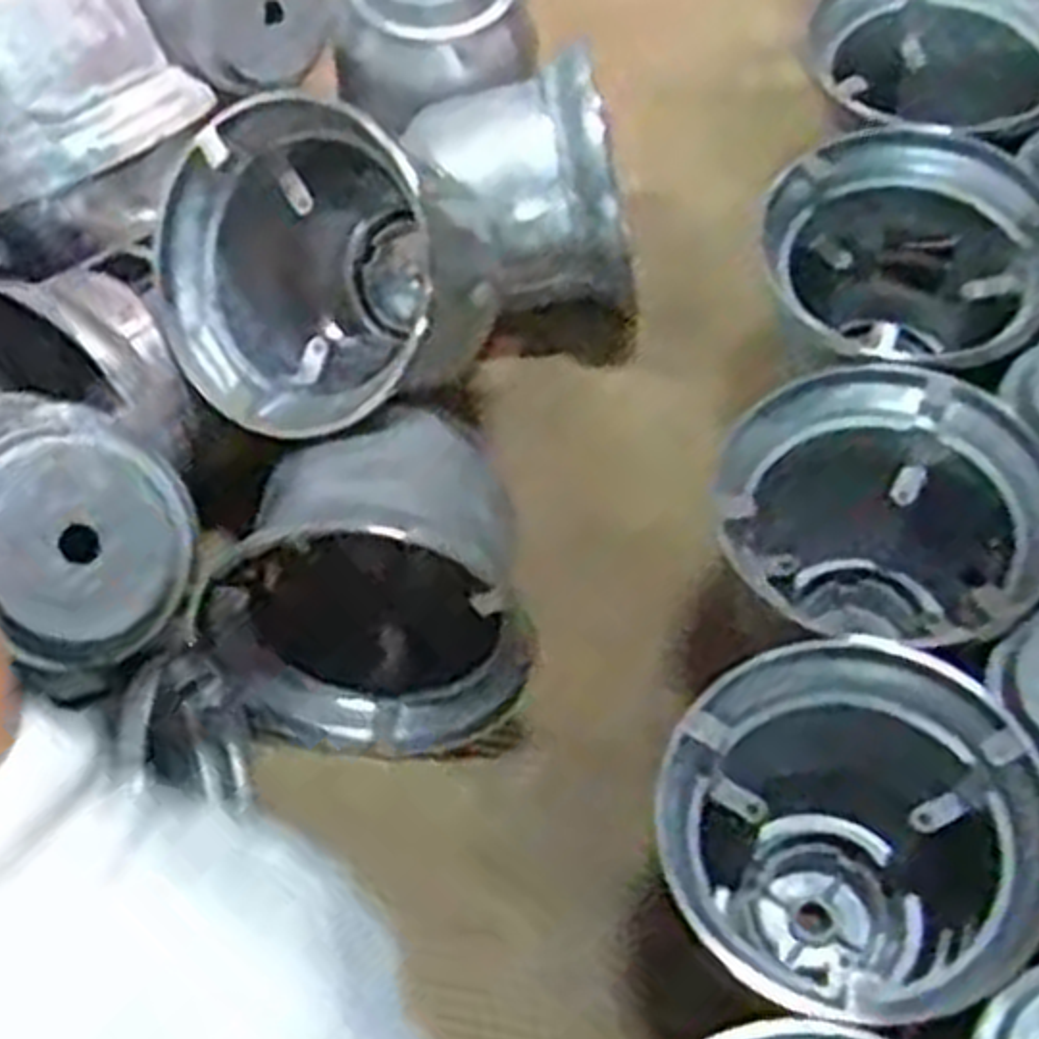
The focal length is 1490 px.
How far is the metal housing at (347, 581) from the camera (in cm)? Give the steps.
Opposite edges: (399, 405), (399, 759)
Real span: about 10.3 cm
Apparent span = 759 - 405 = 354 px
Distance = focal length * real span / apparent span = 1490 * 10.3 / 354 = 43.4 cm
